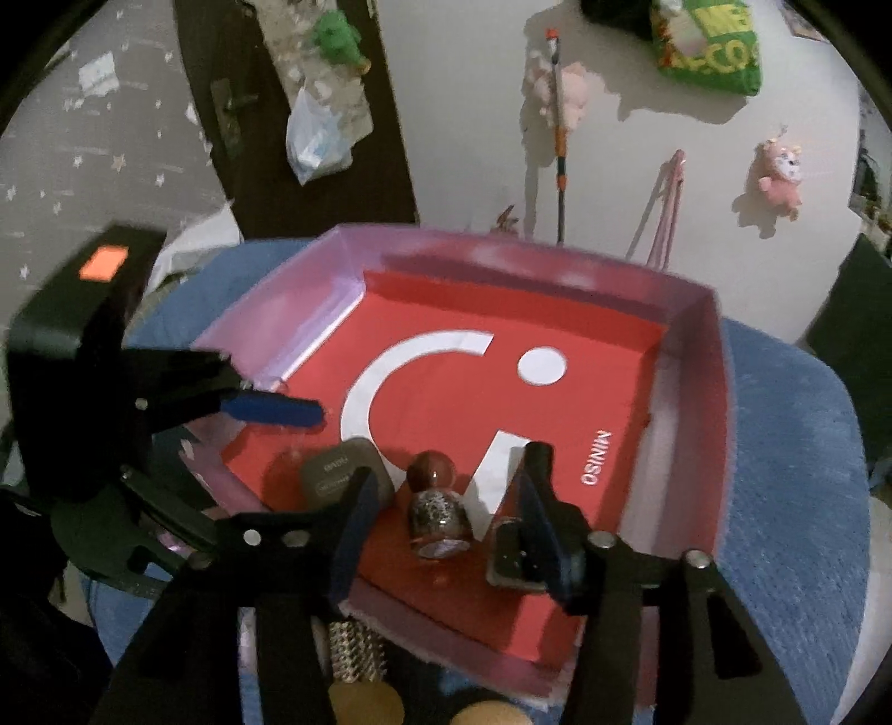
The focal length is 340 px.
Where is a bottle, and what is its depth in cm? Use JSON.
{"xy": [438, 511], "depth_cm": 14.8}
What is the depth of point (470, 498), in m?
0.18
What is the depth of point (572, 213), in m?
1.08
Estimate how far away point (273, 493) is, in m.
0.19
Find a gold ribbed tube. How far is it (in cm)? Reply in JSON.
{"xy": [353, 647], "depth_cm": 11.4}
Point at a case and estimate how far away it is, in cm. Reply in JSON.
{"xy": [337, 472], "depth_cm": 17.6}
